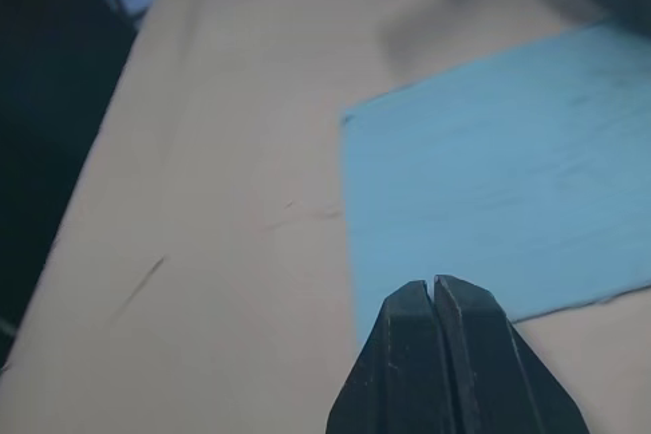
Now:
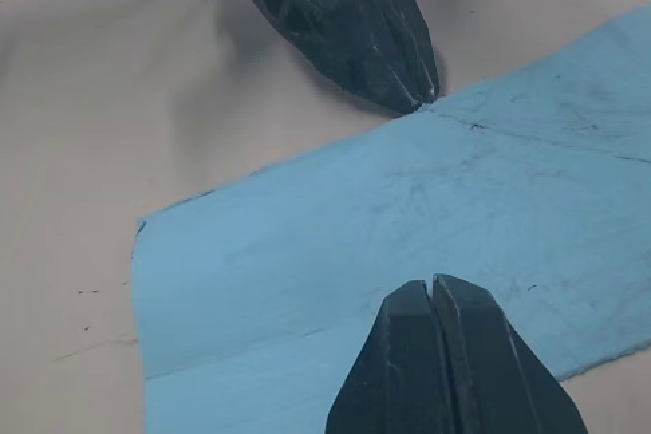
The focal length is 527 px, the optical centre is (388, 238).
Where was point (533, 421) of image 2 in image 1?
on the gripper
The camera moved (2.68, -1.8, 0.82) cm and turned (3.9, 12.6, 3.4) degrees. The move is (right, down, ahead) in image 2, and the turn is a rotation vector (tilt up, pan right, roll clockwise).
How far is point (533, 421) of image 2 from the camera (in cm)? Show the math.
In image 1: it moves with the camera, so can't triangulate
Depth ≈ 6.3 cm
